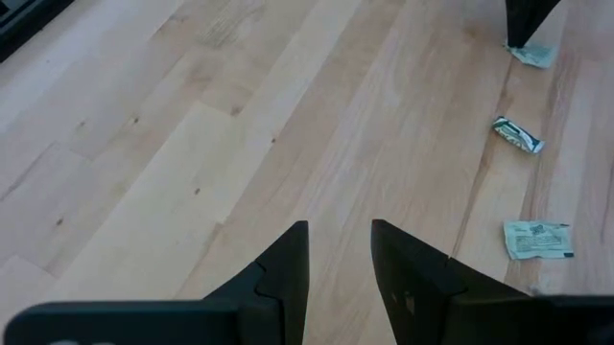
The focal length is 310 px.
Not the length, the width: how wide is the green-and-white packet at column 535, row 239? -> 1.2 in
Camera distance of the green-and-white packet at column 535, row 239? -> 10.7 in
